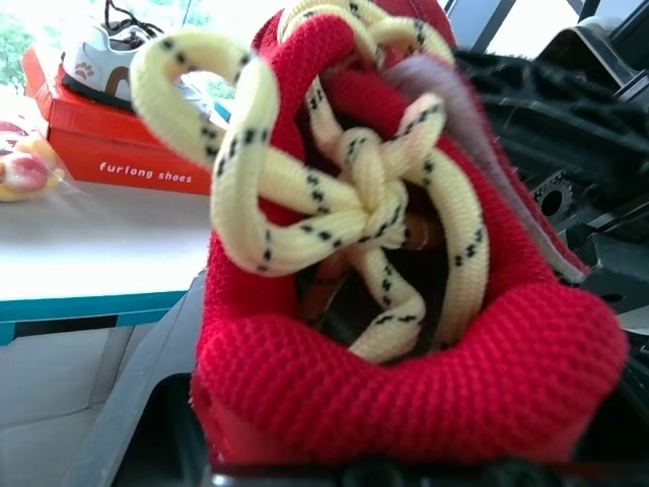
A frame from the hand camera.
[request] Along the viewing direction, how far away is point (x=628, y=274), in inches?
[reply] 3.4 inches.
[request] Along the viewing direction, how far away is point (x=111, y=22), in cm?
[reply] About 37.5 centimetres.
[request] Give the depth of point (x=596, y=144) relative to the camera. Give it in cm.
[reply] Approximately 8.0 centimetres.
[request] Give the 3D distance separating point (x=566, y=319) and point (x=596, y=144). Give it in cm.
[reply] Straight line: 4.6 centimetres.
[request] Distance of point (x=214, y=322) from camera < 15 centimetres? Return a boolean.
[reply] true
